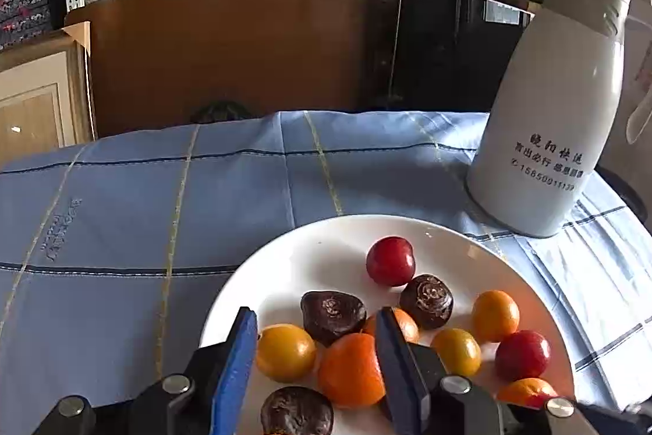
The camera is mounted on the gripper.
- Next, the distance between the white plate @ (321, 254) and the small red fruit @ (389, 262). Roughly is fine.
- 2 inches
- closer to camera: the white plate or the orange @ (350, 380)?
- The orange
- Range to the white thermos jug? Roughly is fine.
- 11 inches
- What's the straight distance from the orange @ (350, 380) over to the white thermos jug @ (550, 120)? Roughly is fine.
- 12 inches
